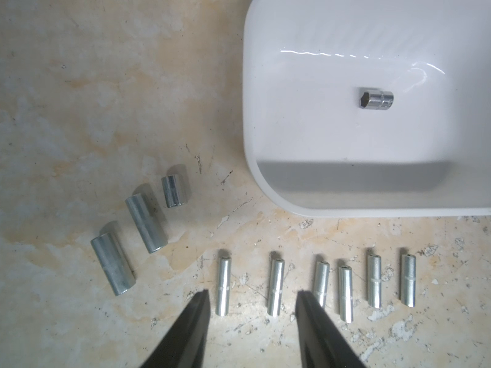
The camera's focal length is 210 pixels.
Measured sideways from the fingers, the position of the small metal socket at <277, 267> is 1.7 centimeters right.
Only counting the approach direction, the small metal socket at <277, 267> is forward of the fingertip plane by 7.5 centimeters.
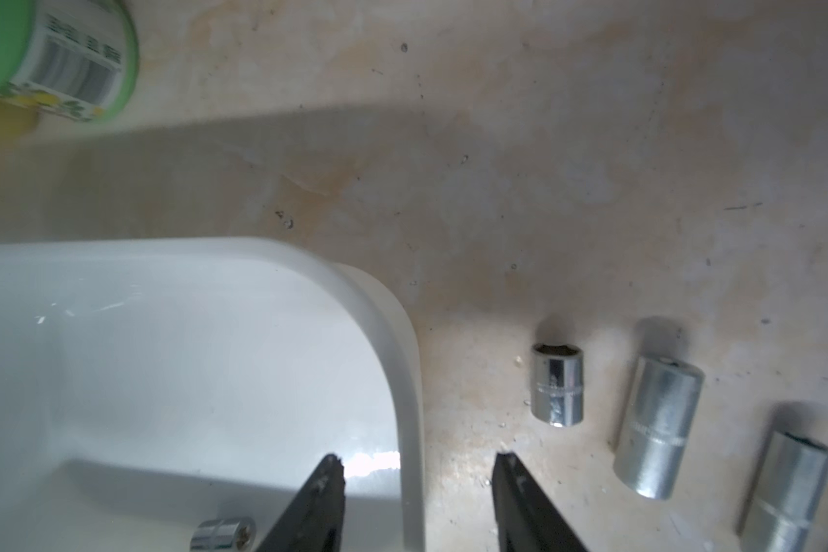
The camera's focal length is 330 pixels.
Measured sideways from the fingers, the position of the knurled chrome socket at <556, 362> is 5.4 centimeters right.
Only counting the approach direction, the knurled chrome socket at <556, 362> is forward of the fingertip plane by 3.5 centimeters.
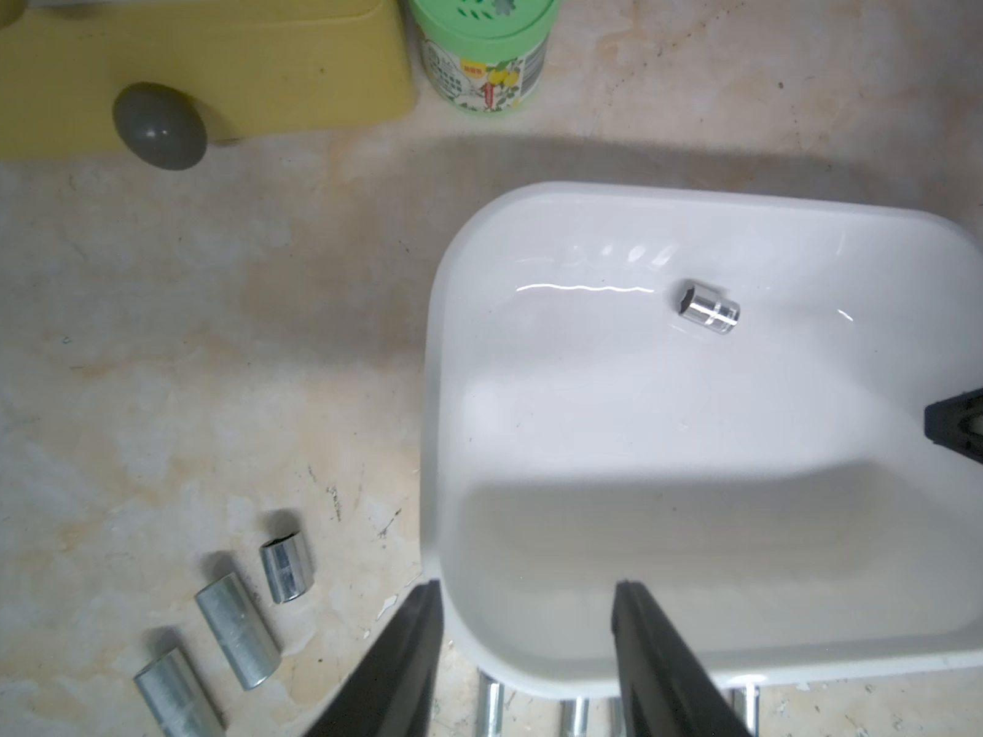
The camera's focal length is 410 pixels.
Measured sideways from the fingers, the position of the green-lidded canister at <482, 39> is 2.3 centimeters left.
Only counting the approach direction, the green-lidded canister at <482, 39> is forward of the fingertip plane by 14.1 centimeters.
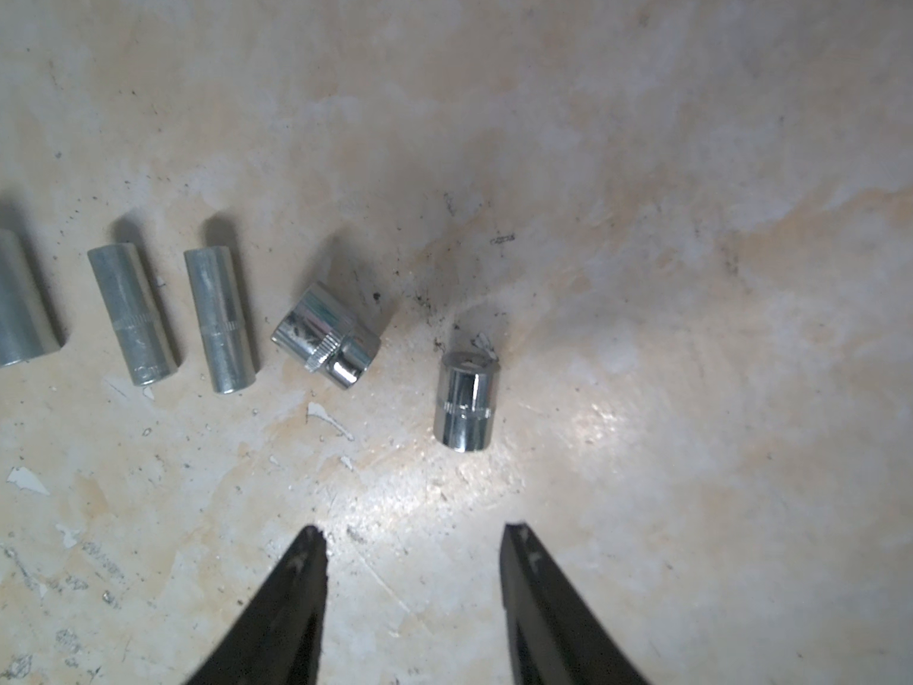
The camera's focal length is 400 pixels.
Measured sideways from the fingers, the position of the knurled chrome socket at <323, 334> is 2.5 centimeters left.
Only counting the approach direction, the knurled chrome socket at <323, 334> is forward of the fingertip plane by 4.7 centimeters.
